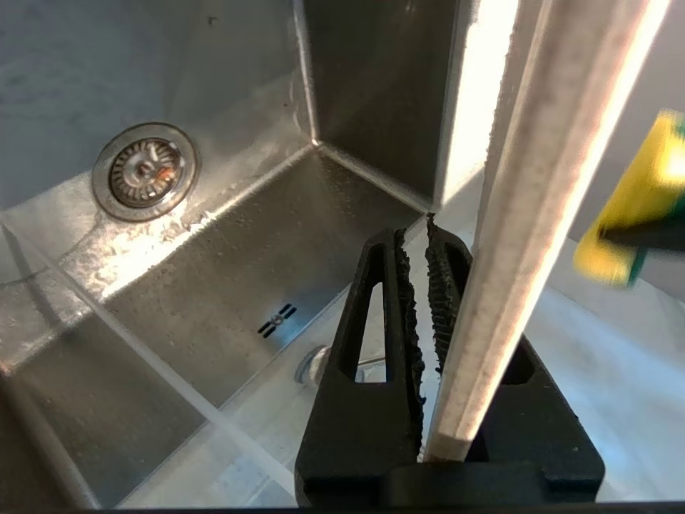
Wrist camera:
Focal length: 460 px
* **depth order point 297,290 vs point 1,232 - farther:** Point 297,290.
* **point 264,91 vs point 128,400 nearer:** Point 128,400.
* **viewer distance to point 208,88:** 50 cm.
